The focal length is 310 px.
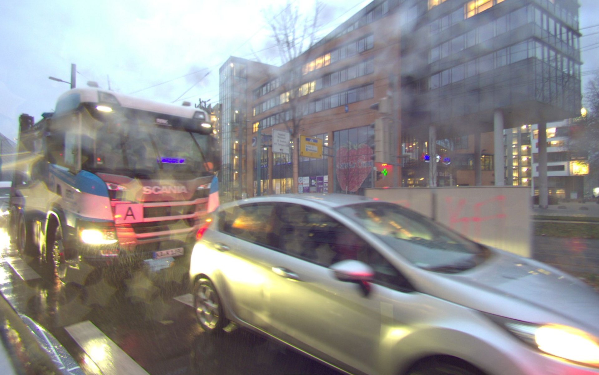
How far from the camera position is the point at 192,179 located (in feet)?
18.3

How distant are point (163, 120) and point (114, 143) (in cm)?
174

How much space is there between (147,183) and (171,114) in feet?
3.97

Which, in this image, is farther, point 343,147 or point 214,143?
point 343,147

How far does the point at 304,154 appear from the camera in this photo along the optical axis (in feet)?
104

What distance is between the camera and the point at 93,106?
445cm

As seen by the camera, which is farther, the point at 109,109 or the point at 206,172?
the point at 206,172

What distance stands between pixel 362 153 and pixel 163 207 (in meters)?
38.0

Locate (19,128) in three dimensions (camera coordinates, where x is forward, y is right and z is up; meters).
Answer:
(7.51, -6.65, 1.35)

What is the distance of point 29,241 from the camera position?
272 inches

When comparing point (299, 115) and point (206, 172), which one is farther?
point (299, 115)

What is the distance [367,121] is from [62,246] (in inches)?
1520

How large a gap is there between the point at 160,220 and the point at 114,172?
990 millimetres

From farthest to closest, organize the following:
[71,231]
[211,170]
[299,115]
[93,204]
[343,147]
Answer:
[343,147], [299,115], [211,170], [71,231], [93,204]

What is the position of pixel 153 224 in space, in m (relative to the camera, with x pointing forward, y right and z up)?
(4.89, -2.22, -0.58)

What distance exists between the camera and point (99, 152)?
5608 millimetres

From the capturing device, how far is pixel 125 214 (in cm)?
468

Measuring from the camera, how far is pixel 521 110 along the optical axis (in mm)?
31855

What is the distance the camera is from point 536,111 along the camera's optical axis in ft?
106

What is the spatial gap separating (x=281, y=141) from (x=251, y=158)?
3467 centimetres

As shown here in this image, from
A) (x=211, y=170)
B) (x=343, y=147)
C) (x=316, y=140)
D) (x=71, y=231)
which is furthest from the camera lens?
(x=343, y=147)

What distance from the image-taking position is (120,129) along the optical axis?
6.29 metres

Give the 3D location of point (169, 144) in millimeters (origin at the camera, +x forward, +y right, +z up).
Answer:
(6265, -2519, 826)
